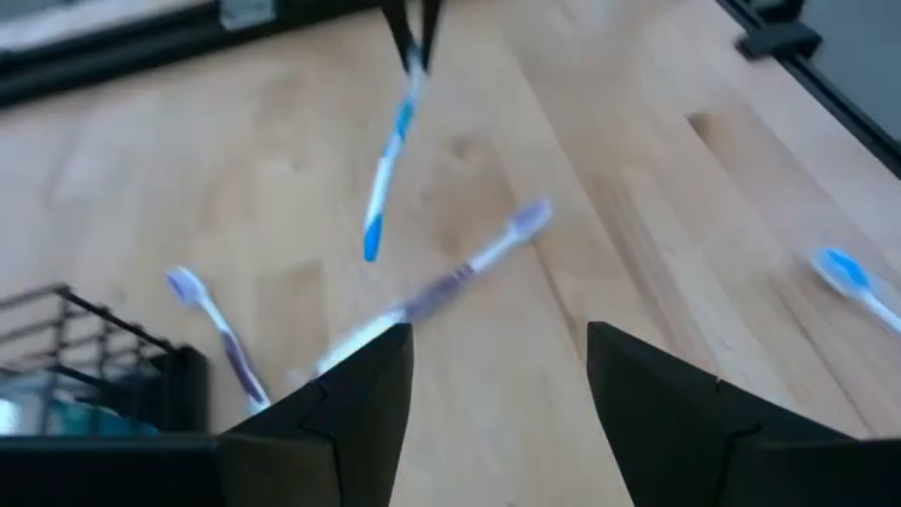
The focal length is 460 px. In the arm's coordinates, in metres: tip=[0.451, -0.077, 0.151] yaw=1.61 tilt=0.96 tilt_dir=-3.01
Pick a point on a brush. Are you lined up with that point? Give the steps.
Brush: pixel (836, 266)
Where the gripper would land, going straight down: (514, 463)
Error right in the picture ≈ 0.187 m
Error up in the picture ≈ 0.092 m
Picture right, in the arm's axes = (cos(yaw), sin(yaw)) = (cos(1.61), sin(1.61)) = (-0.039, 0.999)
Picture up, in the arm's axes = (-sin(yaw), cos(yaw)) = (-0.999, -0.039)
Move = error right · picture right + error up · picture up = 0.187 · (-0.039, 0.999) + 0.092 · (-0.999, -0.039) = (-0.099, 0.183) m
New position = tip + move = (0.451, -0.077) + (-0.099, 0.183) = (0.352, 0.106) m
Length of the move = √((-0.099)² + 0.183²) = 0.208 m
Lined up (within 0.02 m)? 0.208 ≥ 0.02, so no
